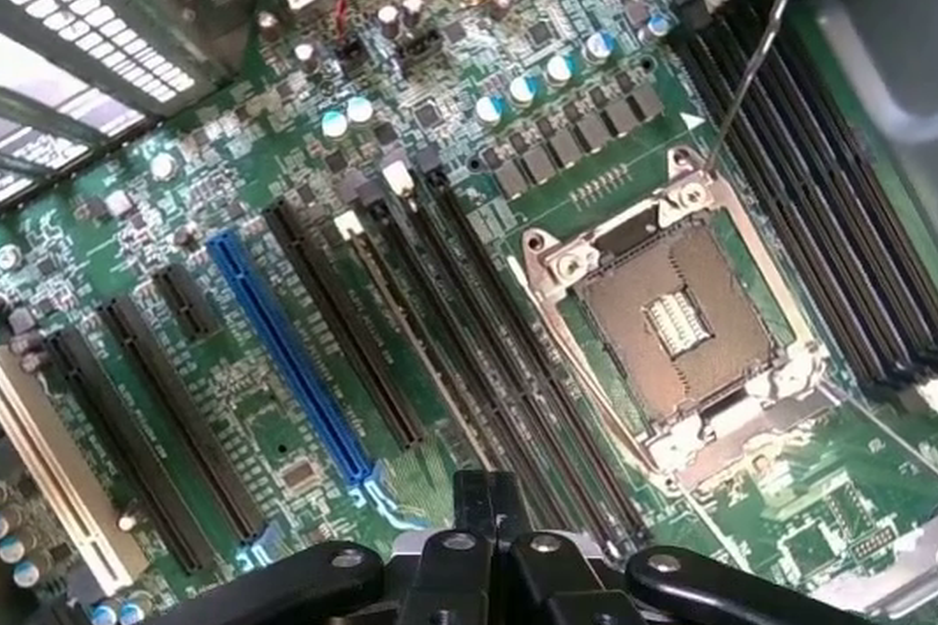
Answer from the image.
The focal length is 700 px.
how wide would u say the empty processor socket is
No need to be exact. 5 cm
